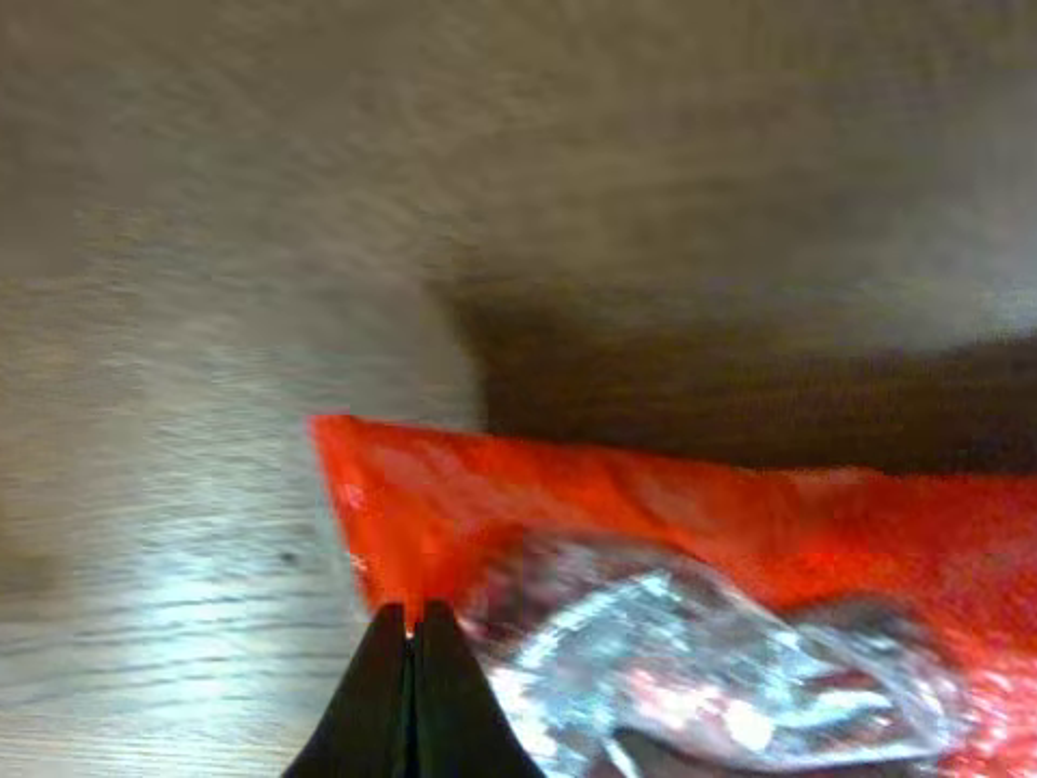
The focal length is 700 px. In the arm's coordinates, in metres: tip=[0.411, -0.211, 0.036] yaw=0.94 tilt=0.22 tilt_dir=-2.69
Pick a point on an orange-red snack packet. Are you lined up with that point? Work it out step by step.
Orange-red snack packet: pixel (977, 547)
Where the gripper would land: (437, 566)
Offset right in the picture ≈ 0.081 m
Offset up in the picture ≈ 0.006 m
Picture right, in the arm's axes = (cos(yaw), sin(yaw)) = (cos(0.94), sin(0.94)) = (0.590, 0.808)
Picture up, in the arm's axes = (-sin(yaw), cos(yaw)) = (-0.808, 0.590)
Move = offset right · picture right + offset up · picture up = 0.081 · (0.590, 0.808) + 0.006 · (-0.808, 0.590) = (0.043, 0.069) m
Target = tip + move = (0.411, -0.211) + (0.043, 0.069) = (0.454, -0.142) m
Distance to move = √(0.043² + 0.069²) = 0.081 m
Lined up (within 0.02 m)? 0.081 ≥ 0.02, so no
